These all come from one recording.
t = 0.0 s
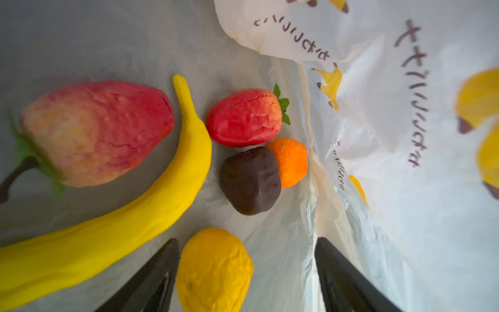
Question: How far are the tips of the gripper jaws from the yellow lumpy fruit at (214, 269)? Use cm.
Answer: approx. 4.7 centimeters

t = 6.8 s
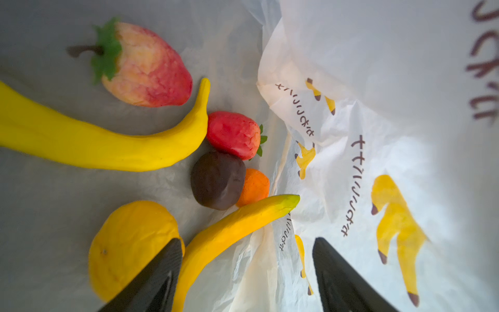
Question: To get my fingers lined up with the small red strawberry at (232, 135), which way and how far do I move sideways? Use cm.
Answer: left by 1.7 centimeters

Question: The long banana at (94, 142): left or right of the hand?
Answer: left

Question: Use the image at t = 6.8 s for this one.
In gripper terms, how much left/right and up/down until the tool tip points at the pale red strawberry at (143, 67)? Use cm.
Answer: left by 7.2 centimeters, up by 8.3 centimeters

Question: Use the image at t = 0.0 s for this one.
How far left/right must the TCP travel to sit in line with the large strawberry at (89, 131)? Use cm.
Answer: left by 7.7 centimeters

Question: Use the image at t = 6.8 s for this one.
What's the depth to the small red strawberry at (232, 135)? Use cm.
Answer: approx. 19.3 centimeters

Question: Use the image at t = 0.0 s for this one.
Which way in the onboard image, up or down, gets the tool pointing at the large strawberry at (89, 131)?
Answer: up

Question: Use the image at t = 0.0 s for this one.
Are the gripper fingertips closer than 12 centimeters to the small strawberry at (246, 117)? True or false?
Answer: true

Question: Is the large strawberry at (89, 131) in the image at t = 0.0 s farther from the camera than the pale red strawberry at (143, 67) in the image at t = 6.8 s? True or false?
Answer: false

